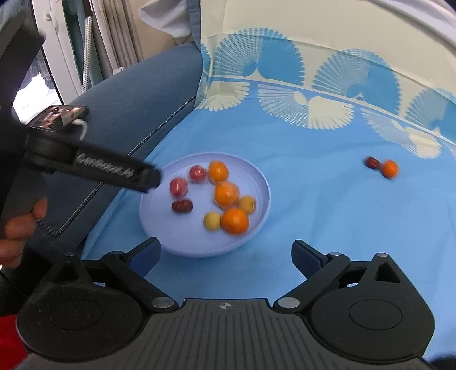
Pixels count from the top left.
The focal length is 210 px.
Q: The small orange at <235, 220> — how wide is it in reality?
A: 0.037 m.
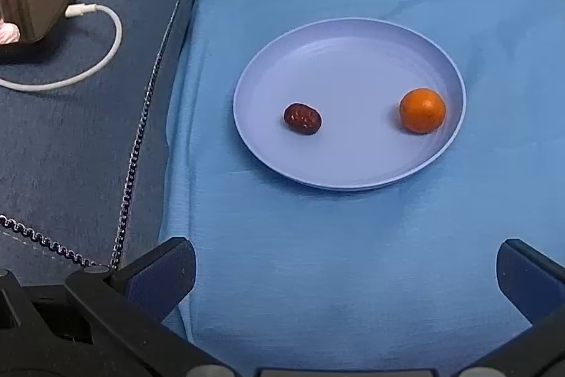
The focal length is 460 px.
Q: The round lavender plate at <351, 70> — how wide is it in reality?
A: 0.199 m.
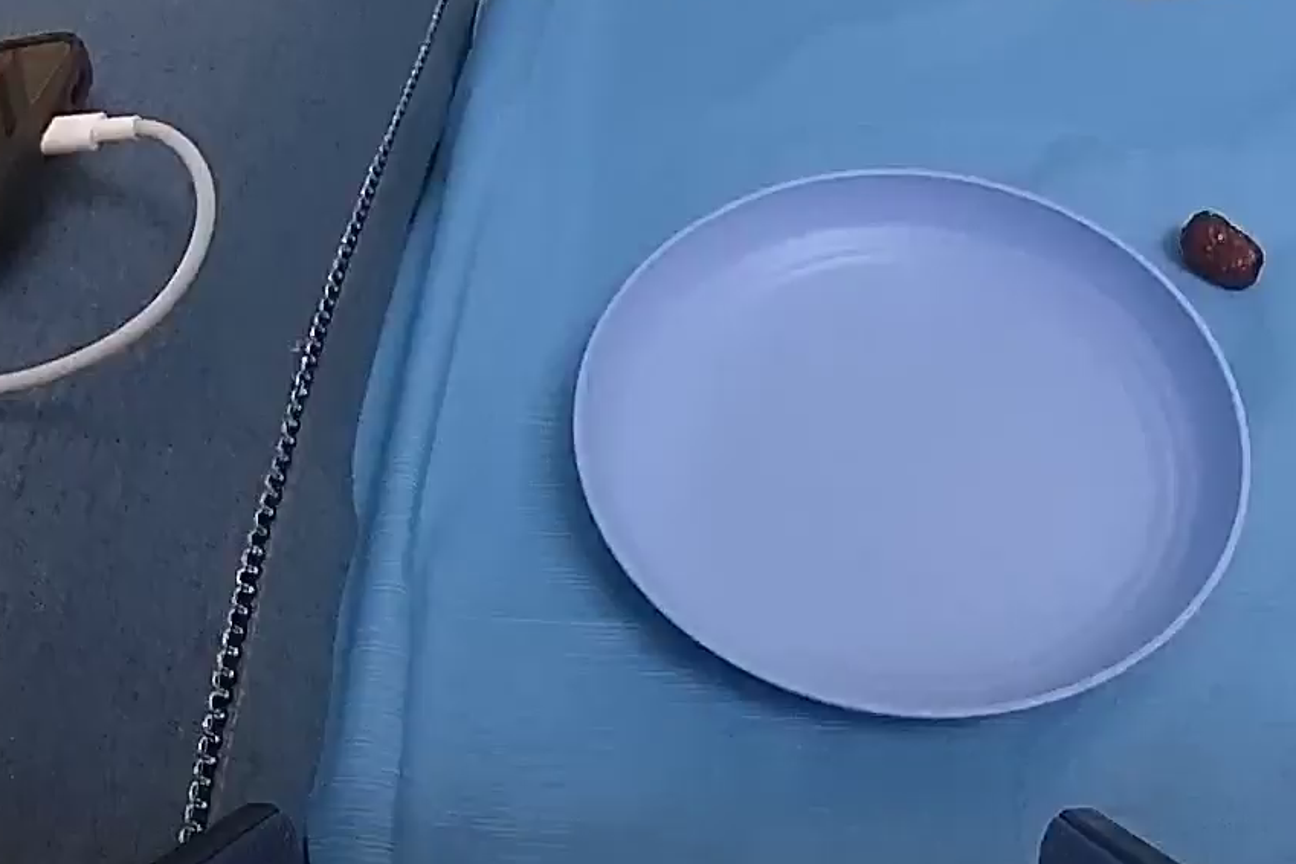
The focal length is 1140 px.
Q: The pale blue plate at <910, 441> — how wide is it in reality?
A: 0.200 m.
